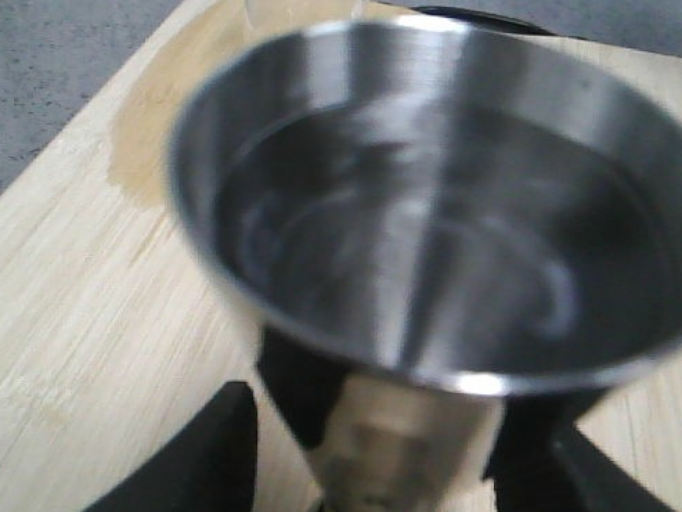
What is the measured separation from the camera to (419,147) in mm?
111

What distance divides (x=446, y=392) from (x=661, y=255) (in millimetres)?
42

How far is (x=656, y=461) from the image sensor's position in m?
0.168

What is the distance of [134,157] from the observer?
0.237m

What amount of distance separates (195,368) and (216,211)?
95mm

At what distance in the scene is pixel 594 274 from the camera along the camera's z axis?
9.6cm

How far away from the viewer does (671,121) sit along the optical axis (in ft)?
0.287

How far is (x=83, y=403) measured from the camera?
17.0 cm

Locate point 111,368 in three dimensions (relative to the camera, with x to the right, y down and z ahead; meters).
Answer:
(-0.057, 0.028, 0.177)

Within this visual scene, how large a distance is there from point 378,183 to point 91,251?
12.2 centimetres

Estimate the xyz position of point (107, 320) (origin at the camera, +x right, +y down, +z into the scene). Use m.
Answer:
(-0.062, 0.017, 0.188)

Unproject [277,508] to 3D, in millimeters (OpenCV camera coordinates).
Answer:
(-14, 56, 155)

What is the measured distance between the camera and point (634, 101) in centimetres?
9.1

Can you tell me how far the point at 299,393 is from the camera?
0.070 metres

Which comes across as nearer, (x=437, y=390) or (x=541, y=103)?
(x=437, y=390)

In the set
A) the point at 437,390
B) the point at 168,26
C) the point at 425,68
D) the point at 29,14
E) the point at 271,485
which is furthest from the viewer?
the point at 29,14

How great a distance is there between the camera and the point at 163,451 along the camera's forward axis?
9.0cm

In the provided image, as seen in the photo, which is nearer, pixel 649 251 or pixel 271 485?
pixel 649 251

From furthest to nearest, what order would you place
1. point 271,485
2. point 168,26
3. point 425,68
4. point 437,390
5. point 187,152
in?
point 168,26
point 271,485
point 425,68
point 187,152
point 437,390

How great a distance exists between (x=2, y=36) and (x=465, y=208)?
288 mm

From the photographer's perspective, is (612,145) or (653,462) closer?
(612,145)

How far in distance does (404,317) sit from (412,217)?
16 millimetres

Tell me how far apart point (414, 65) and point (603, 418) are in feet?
0.375
